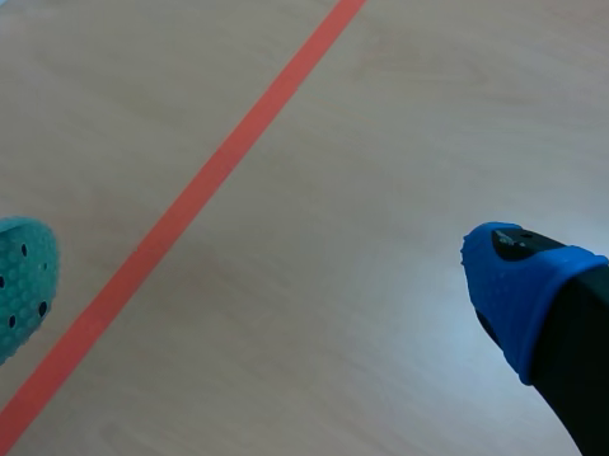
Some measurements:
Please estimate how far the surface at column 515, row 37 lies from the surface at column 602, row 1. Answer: 7.9 centimetres
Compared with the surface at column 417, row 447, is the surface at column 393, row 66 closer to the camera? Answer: no
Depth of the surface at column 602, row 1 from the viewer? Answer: 38.9 centimetres
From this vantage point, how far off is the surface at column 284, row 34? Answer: 41.1 centimetres
